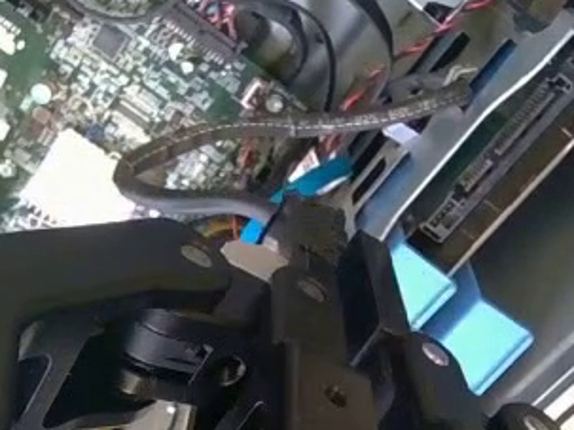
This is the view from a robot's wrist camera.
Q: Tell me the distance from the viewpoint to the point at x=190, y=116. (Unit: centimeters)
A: 33.6 cm
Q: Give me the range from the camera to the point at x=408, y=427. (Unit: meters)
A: 0.105 m
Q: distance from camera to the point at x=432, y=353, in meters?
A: 0.121 m
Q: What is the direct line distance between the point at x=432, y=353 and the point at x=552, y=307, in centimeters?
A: 14.1 cm
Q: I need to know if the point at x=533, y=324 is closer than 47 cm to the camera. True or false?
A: True
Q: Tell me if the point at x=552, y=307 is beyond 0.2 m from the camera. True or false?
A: True
